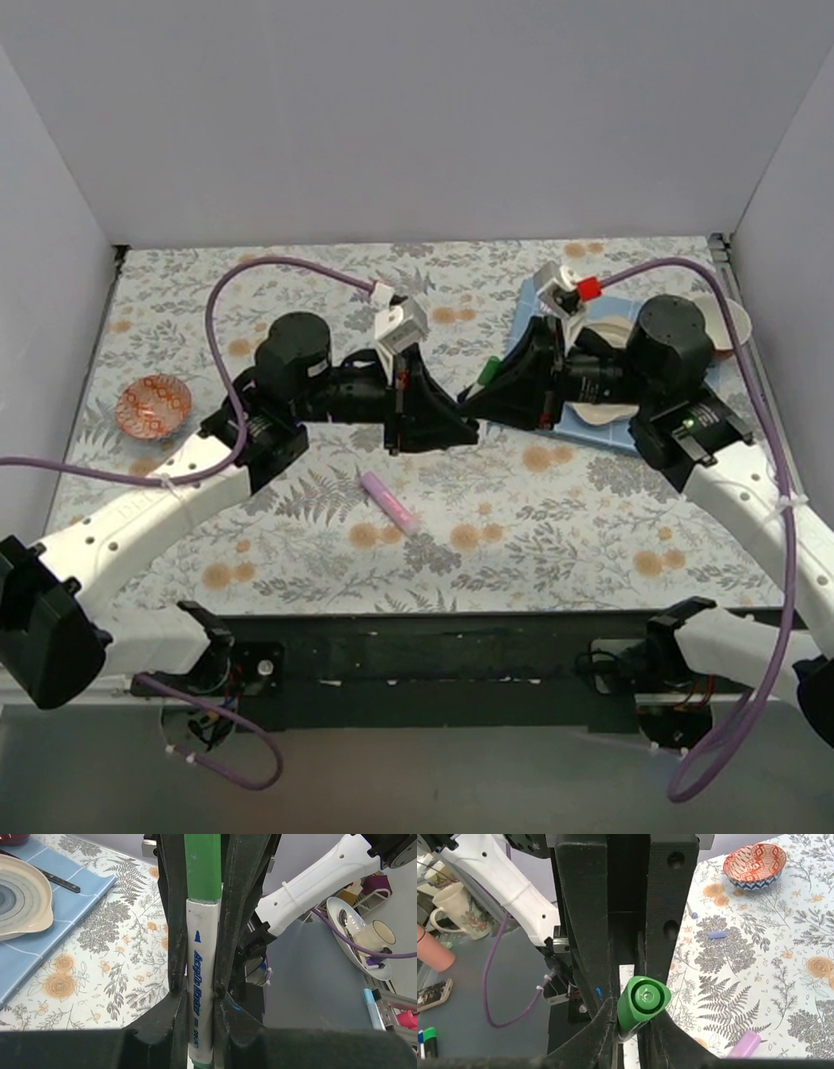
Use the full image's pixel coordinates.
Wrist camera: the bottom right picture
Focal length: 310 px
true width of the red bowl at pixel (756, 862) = 4.5 in.
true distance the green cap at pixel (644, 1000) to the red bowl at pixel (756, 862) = 25.5 in.
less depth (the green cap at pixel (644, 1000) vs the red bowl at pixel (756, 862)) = The green cap.
